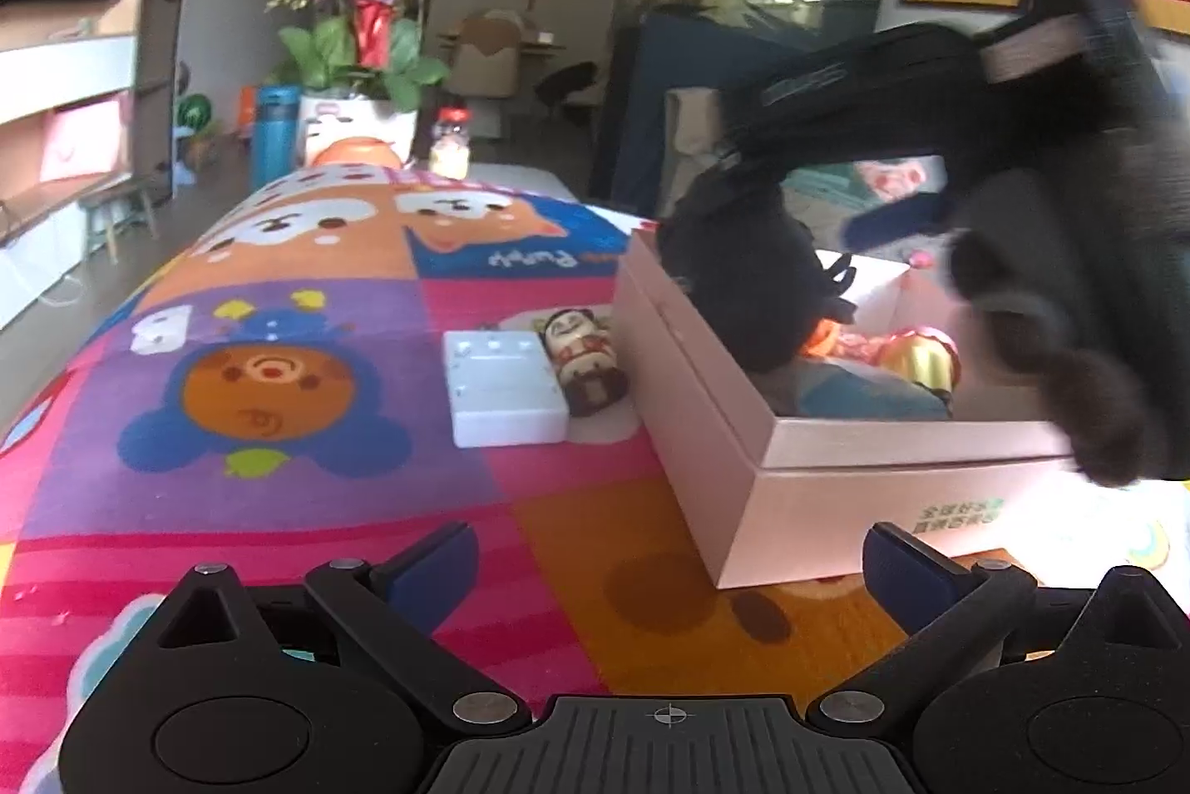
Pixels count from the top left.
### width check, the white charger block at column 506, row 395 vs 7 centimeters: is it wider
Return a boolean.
False

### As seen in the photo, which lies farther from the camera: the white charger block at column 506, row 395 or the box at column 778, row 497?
The white charger block.

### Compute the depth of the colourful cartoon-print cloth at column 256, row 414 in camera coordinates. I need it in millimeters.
219 millimeters.

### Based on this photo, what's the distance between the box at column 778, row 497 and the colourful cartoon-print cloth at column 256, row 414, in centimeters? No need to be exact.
21 centimeters.

